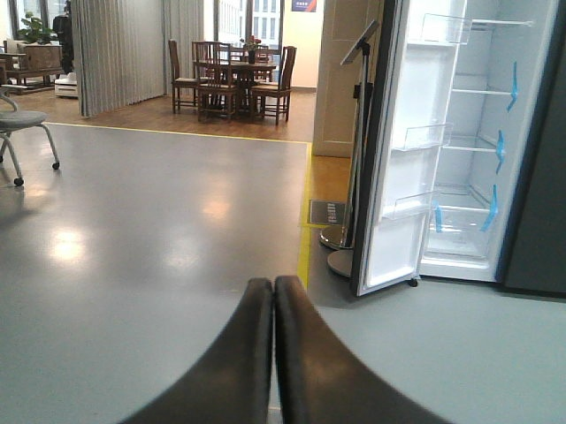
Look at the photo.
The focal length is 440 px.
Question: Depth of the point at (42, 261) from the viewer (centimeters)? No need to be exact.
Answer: Roughly 207cm from the viewpoint.

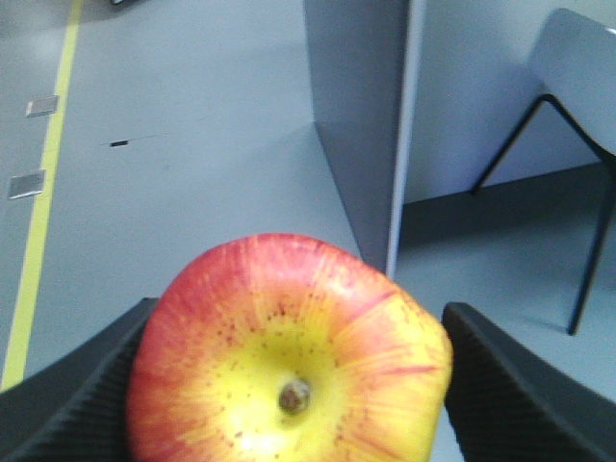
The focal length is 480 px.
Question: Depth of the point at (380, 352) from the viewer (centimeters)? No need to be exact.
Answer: Roughly 10cm from the viewpoint.

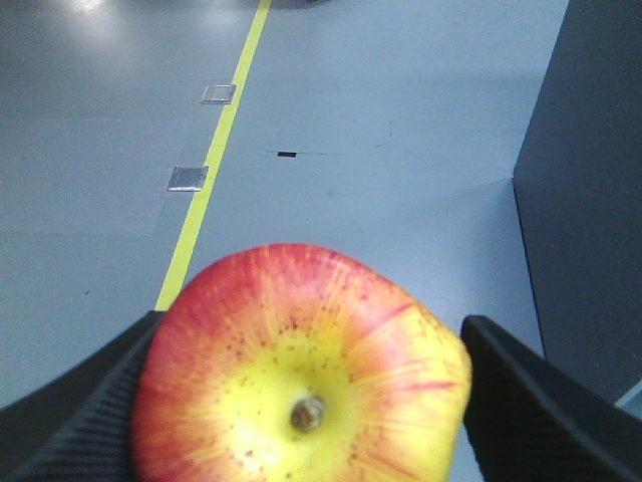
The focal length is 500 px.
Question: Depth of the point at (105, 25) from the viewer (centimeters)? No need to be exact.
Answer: Roughly 233cm from the viewpoint.

